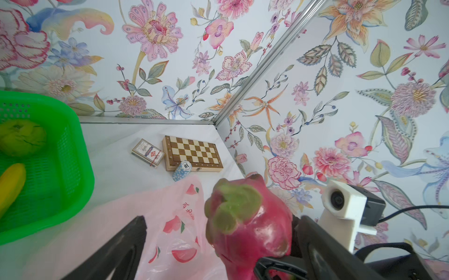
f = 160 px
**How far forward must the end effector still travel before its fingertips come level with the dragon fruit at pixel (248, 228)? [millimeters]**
Approx. 20 millimeters.

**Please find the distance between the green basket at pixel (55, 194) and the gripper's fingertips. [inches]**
Approx. 16.7 inches.

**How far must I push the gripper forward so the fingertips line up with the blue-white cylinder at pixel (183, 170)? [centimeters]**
Approx. 33.7 centimeters.

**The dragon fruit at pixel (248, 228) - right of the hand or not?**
Yes.

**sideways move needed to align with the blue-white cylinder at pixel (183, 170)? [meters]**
0.118 meters left.

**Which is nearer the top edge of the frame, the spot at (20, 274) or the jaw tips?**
The jaw tips.

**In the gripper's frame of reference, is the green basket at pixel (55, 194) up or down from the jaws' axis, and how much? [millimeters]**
162 millimeters down.

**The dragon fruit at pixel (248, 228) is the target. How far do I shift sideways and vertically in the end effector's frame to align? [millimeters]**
22 millimeters right / 30 millimeters down.

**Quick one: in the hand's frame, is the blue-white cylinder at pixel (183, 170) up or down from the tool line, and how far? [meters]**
0.224 meters down.

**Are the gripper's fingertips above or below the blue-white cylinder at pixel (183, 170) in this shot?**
Below.

